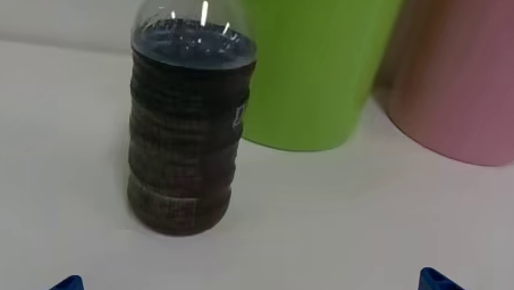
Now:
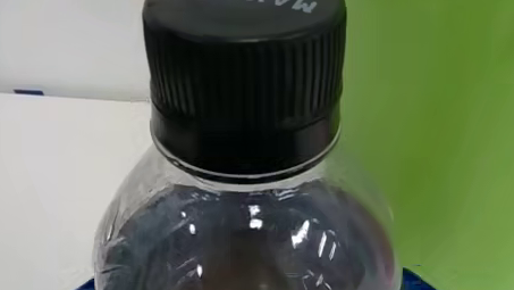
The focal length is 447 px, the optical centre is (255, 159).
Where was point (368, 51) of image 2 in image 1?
out of view
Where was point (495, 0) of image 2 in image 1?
out of view
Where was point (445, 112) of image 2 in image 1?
[283, 24]
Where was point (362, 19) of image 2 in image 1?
out of view
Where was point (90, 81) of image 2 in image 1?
[22, 30]
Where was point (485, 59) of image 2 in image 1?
out of view
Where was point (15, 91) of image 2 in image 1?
out of view
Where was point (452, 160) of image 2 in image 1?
[287, 54]
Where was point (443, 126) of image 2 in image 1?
[282, 33]
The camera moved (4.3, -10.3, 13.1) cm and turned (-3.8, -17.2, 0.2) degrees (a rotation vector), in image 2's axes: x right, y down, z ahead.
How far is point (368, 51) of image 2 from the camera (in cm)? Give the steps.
In image 1: out of view, so can't triangulate
Depth by eye: about 18.2 cm
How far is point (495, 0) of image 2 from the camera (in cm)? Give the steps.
In image 1: out of view, so can't triangulate
Depth by eye: about 13.9 cm
